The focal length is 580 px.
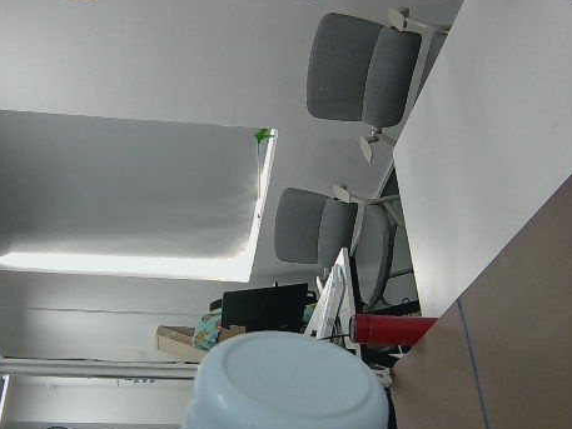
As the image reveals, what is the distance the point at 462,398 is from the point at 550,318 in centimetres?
29.4

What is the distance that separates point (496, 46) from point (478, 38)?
0.283 feet

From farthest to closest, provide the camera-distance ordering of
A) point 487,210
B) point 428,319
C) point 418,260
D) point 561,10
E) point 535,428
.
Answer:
point 418,260
point 428,319
point 487,210
point 561,10
point 535,428

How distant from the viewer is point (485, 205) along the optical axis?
47.20 inches

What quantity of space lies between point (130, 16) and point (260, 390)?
284.4 centimetres

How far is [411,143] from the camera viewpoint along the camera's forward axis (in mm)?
1622

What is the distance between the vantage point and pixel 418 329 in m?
1.262

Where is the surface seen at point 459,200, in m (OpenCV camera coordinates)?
(0.386, -0.030, 1.308)

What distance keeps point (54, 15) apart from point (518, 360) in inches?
102.38

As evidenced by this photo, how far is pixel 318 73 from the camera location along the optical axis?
244.9 centimetres

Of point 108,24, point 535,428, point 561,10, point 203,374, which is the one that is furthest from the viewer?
point 108,24

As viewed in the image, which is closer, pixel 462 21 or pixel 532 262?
pixel 532 262

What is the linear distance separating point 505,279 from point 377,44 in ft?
5.423

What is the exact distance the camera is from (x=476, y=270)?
1.216m

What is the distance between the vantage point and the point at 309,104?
2538 mm

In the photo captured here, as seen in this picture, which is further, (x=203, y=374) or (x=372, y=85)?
(x=372, y=85)

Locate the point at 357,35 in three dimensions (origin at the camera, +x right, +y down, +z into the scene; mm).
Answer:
(285, -720, 2372)

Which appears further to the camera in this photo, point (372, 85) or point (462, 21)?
point (372, 85)

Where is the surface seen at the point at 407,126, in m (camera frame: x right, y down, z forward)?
(0.342, -0.247, 1.662)

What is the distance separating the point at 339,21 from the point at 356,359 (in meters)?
2.307

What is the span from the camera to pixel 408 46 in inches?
91.01

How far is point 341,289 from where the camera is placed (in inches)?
89.40

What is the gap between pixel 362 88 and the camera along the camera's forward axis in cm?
249.9
